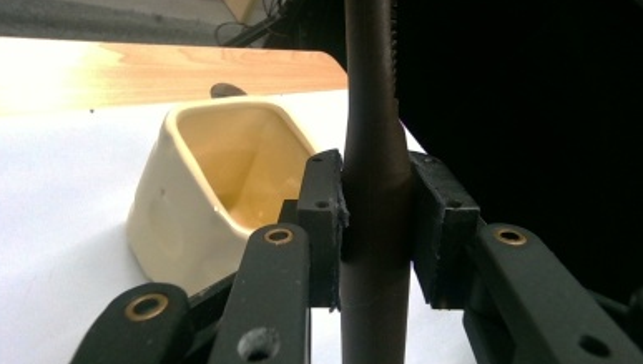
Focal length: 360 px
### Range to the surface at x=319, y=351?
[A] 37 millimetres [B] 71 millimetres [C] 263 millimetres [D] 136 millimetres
C

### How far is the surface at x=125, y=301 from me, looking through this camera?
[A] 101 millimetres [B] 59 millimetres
B

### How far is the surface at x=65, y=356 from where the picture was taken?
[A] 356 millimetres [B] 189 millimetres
B

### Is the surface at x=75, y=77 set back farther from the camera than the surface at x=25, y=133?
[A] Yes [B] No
A

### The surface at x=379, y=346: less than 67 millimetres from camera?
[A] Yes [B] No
B

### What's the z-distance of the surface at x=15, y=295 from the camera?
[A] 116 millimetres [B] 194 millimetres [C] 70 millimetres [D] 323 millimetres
B

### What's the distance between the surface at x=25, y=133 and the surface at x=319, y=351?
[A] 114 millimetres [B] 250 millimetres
B

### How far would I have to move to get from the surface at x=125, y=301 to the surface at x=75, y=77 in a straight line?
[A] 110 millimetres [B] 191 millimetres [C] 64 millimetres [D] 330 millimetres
D

